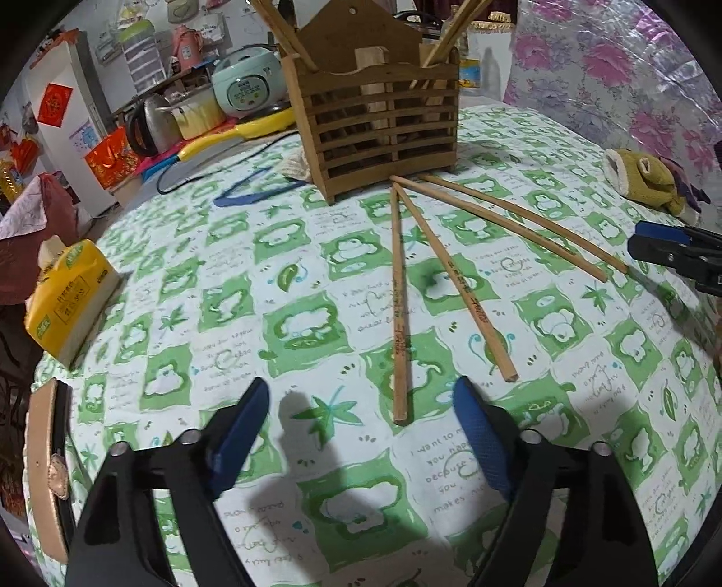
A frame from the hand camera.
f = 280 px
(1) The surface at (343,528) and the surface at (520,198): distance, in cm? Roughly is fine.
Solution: 27 centimetres.
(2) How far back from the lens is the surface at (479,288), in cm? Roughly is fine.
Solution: 16 centimetres.
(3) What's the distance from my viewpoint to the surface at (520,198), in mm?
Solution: 211 millimetres.
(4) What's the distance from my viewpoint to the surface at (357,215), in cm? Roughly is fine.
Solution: 22 centimetres.
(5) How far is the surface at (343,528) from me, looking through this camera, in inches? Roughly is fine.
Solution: 3 inches.
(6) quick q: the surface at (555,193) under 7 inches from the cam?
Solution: No.
